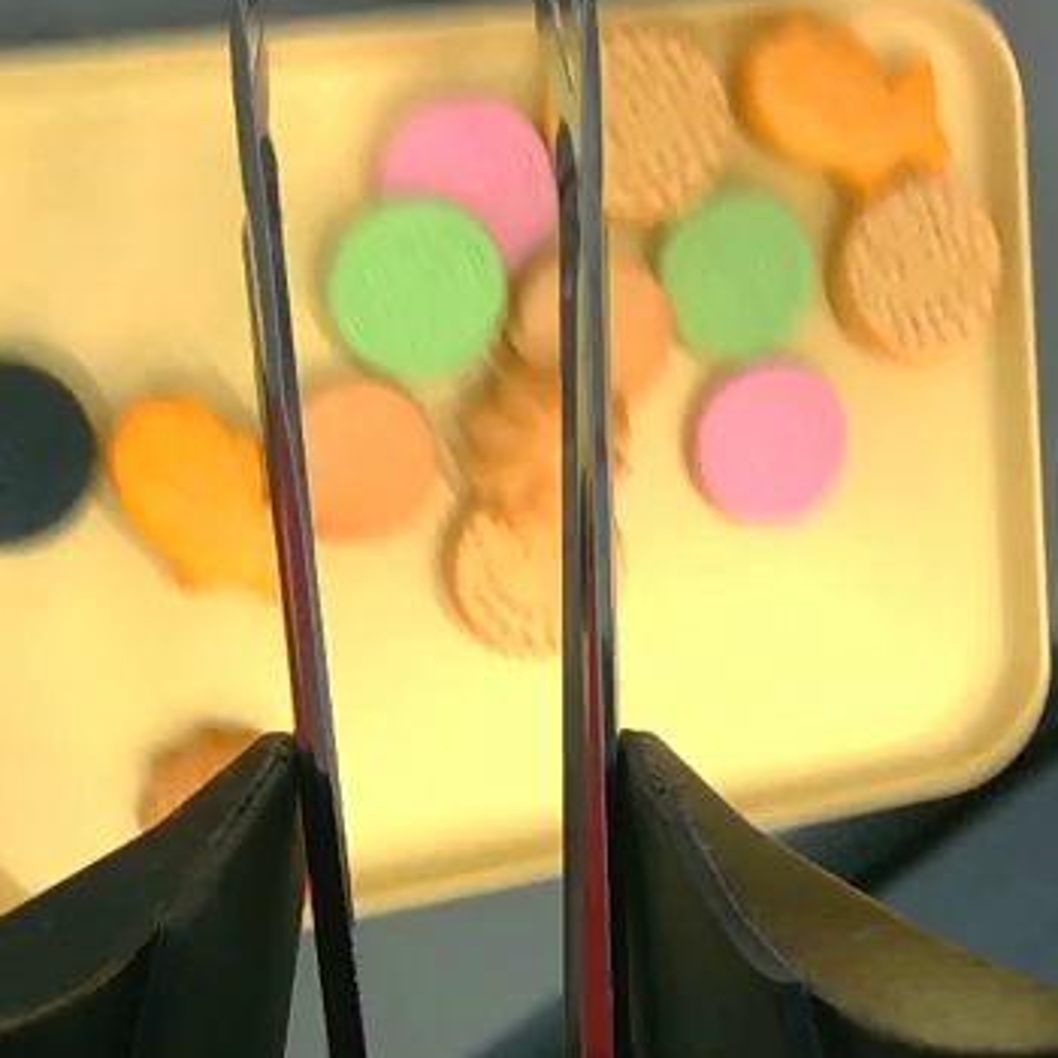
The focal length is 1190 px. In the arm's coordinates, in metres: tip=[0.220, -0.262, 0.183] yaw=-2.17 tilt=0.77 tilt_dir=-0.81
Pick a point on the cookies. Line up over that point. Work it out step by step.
Cookies: pixel (415, 288)
Going straight down, the gripper lands at: (340, 605)
Offset right in the image ≈ 0.018 m
Offset up in the image ≈ 0.080 m
Image right, in the arm's axes = (cos(yaw), sin(yaw)) = (cos(-2.17), sin(-2.17)) = (-0.564, -0.826)
Image up, in the arm's axes = (-sin(yaw), cos(yaw)) = (0.826, -0.564)
Move = offset right * image right + offset up * image up = 0.018 * (-0.564, -0.826) + 0.080 * (0.826, -0.564) = (0.056, -0.060) m
New position = tip + move = (0.220, -0.262) + (0.056, -0.060) = (0.276, -0.322) m
Distance to move = sqrt(0.056^2 + (-0.060)^2) = 0.082 m
Lined up to begin with (within 0.02 m)? 0.082 >= 0.02, so no
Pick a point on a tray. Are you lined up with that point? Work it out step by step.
Tray: pixel (829, 666)
Going straight down, the gripper lands at: (340, 605)
Offset right in the image ≈ 0.141 m
Offset up in the image ≈ -0.021 m
Image right, in the arm's axes = (cos(yaw), sin(yaw)) = (cos(-2.17), sin(-2.17)) = (-0.564, -0.826)
Image up, in the arm's axes = (-sin(yaw), cos(yaw)) = (0.826, -0.564)
Move = offset right * image right + offset up * image up = 0.141 * (-0.564, -0.826) + (-0.021) * (0.826, -0.564) = (-0.097, -0.105) m
New position = tip + move = (0.220, -0.262) + (-0.097, -0.105) = (0.123, -0.367) m
Distance to move = sqrt((-0.097)^2 + (-0.105)^2) = 0.143 m
Lined up (within 0.02 m)? 0.143 >= 0.02, so no
